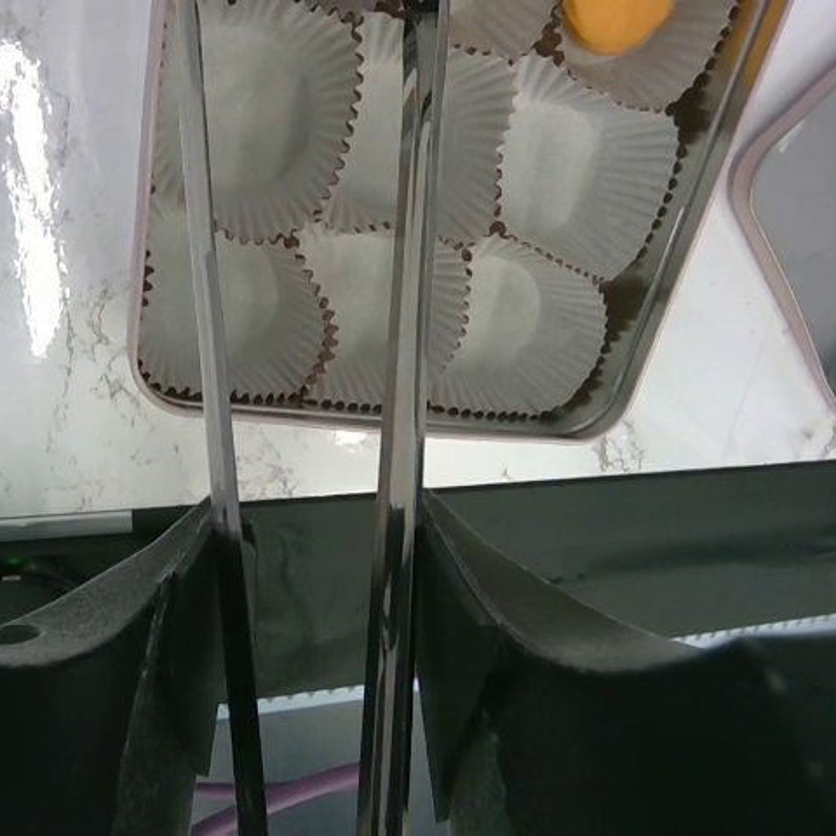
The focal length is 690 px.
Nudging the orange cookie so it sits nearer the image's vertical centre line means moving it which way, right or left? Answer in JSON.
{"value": "left"}
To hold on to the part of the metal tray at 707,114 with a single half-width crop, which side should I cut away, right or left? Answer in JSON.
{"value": "left"}
